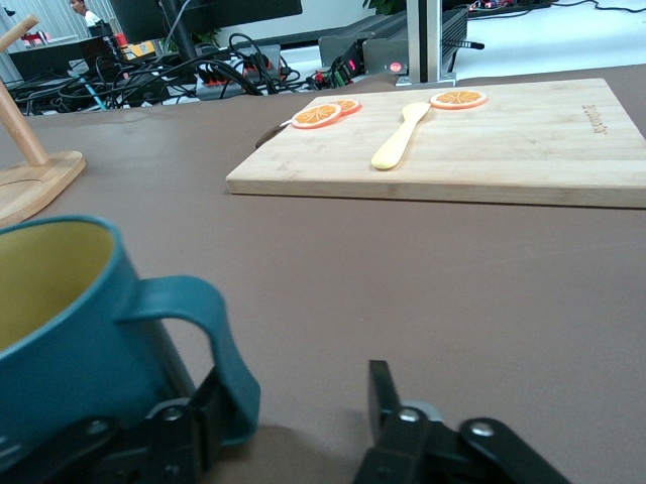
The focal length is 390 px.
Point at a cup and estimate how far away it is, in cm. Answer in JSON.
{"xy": [88, 350], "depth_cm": 10.0}
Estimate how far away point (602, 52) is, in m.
0.563
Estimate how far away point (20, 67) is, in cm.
96.0
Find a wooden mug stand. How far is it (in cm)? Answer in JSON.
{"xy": [30, 184], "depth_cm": 45.0}
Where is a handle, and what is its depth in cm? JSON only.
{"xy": [187, 297], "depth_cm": 11.6}
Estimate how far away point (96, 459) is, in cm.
10.0
